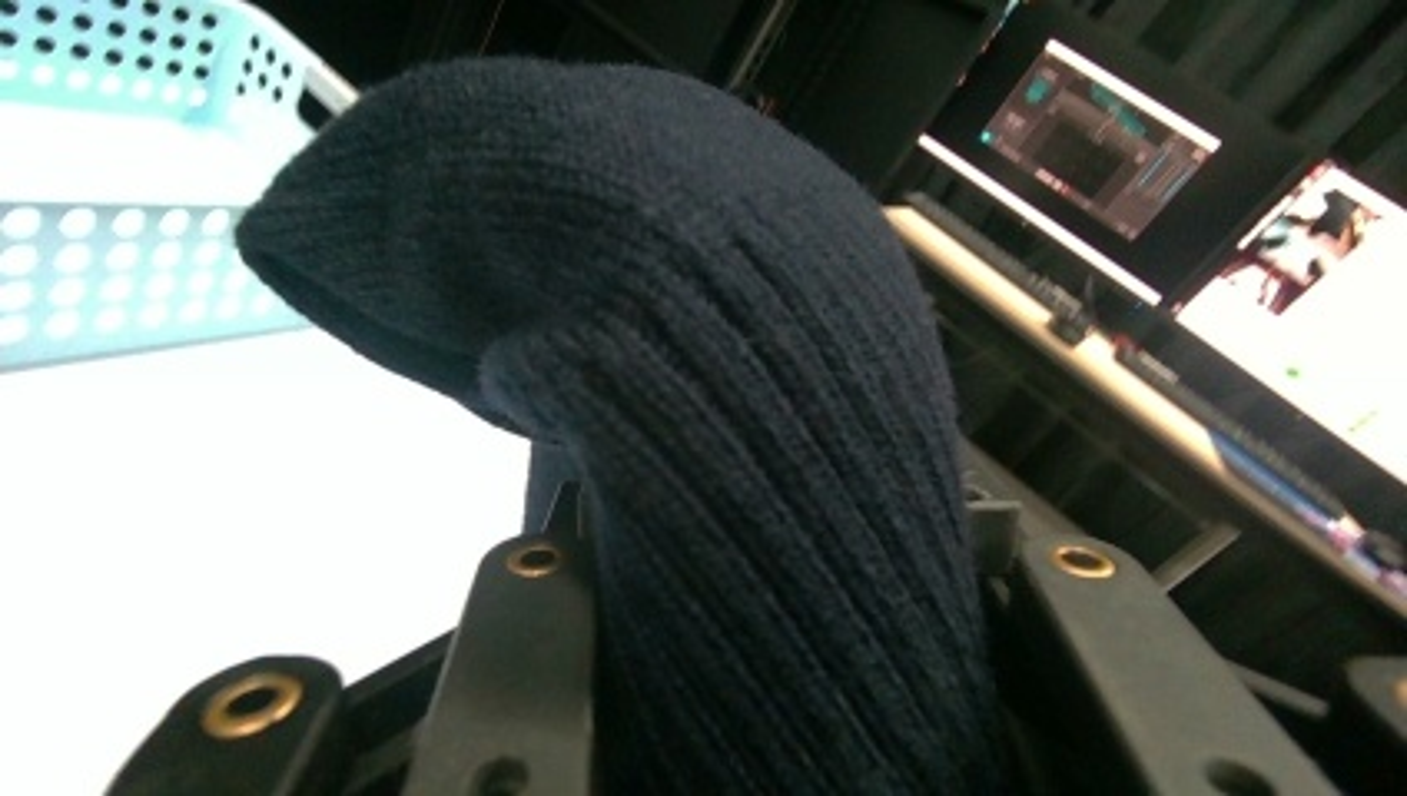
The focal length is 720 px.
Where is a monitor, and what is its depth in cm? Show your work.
Pixel: (1119, 157)
Endpoints: (984, 55), (1228, 233)
Apparent size = √((1228 - 984)² + (233 - 55)²) = 302 px
True size ≈ 56.4 cm
Distance = focal length × true size / apparent size = 720 × 56.4 / 302 = 134.5 cm
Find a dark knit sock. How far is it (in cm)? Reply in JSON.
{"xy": [559, 233], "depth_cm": 6.4}
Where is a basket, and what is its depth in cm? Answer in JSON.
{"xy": [167, 94], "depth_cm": 42.6}
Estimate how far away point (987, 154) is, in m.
1.467
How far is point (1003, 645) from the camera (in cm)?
7.3
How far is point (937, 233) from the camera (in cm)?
134.6
